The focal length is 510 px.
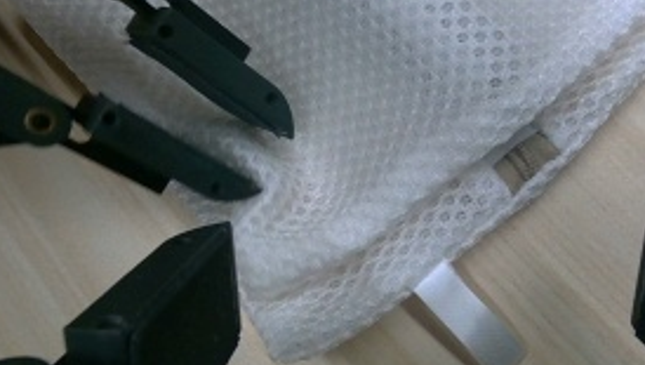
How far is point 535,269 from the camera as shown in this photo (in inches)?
4.70

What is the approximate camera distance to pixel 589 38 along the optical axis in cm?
11.9

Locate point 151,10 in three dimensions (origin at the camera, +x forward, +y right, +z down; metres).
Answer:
(0.115, -0.035, -0.036)

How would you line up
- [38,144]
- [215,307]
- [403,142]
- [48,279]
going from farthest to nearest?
1. [48,279]
2. [403,142]
3. [38,144]
4. [215,307]

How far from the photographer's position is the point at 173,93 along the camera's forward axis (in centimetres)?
15.0

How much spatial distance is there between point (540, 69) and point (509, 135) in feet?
0.057

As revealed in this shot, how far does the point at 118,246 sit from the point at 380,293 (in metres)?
0.077

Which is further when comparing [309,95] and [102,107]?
[309,95]

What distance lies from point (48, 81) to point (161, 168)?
0.074 metres

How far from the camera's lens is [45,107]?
105 millimetres

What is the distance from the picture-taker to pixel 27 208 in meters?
0.161

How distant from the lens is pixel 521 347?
0.115 meters

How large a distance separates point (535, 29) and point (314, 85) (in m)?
0.058

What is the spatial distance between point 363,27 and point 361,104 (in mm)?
19

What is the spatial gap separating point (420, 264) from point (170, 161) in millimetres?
62

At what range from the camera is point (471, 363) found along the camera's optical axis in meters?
0.118

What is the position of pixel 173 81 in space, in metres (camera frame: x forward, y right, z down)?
(0.150, -0.040, -0.028)

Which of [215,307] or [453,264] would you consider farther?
[453,264]

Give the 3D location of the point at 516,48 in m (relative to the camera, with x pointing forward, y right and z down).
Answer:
(0.122, 0.047, -0.033)

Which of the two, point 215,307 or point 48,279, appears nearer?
point 215,307

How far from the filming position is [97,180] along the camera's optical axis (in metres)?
0.158

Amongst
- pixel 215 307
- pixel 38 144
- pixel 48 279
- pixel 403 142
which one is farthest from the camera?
pixel 48 279

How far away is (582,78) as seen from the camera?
12.2 cm
